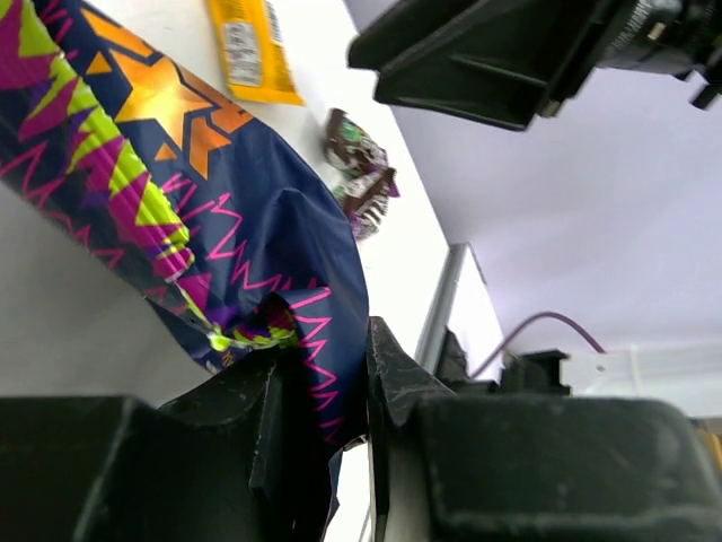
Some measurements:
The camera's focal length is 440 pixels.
Query: depth check: the surface at 202,313 beyond the surface at 217,69? Return a boolean.
Result: False
Query: From the surface at 202,313, how far is the surface at 217,69?
Result: Around 26.9 cm
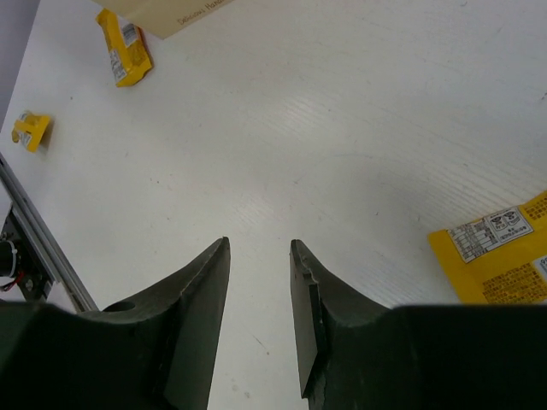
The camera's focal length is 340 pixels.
Query: depth check: the surface at 468,102 beyond the surface at 124,65? Return a boolean.
Result: False
Query: From the surface at 332,301, how far is the surface at 124,65?
Result: Around 46.5 cm
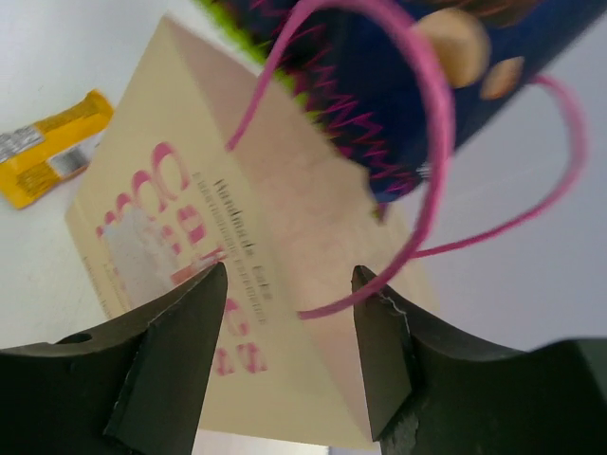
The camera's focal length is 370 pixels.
Query: depth check: the surface at 327,33 beyond the surface at 66,262? Return a boolean.
Result: False
Query: From the surface at 511,247, how far is the surface at 327,33?
Result: Around 33.8 cm
